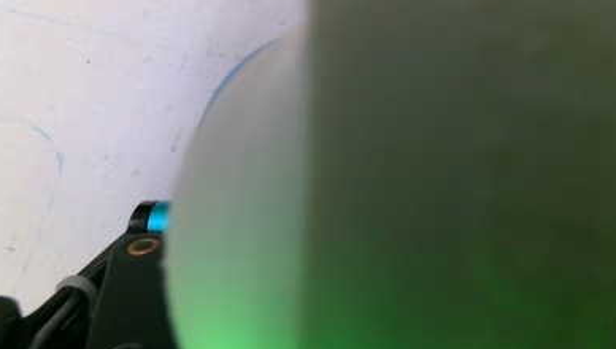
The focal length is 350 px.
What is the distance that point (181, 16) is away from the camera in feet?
0.752

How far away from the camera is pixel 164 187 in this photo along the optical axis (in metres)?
0.209

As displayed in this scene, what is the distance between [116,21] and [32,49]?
0.189ft

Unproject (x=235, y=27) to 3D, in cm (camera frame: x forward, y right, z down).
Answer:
(22.8, -4.8, -9.8)

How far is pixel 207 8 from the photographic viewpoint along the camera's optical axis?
23.0 centimetres

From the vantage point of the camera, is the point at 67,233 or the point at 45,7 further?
the point at 45,7

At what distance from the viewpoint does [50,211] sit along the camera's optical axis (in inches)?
8.11

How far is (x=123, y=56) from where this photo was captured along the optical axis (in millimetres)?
224

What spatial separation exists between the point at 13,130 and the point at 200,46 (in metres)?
0.130

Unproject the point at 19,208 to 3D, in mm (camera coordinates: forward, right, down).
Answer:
(206, -177, 21)

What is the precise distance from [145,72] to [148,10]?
4.5 centimetres

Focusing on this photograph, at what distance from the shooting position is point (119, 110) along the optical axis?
21.7cm

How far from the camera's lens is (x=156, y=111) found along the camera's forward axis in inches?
8.56

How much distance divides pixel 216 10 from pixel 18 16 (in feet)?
0.436

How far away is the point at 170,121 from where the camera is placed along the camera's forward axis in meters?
0.217

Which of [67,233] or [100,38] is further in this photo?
[100,38]
